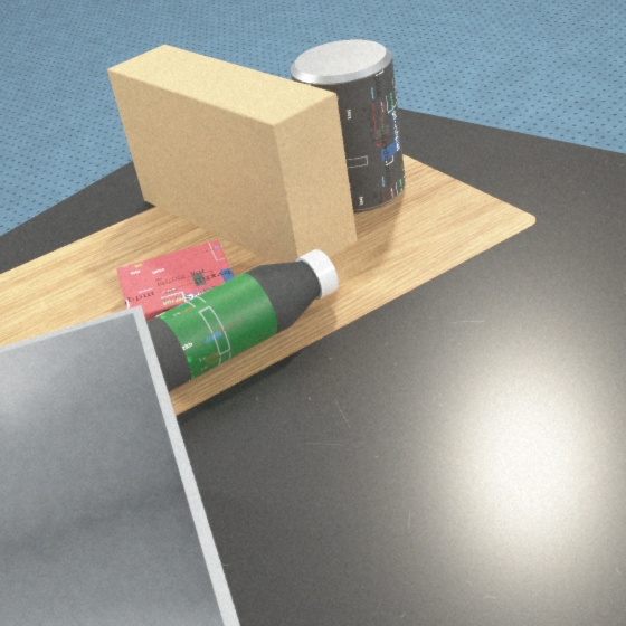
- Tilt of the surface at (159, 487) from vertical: 0 deg
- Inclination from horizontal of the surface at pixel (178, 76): 0 deg
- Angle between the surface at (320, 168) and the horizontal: 90 deg
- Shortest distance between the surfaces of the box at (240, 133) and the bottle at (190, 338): 20 mm
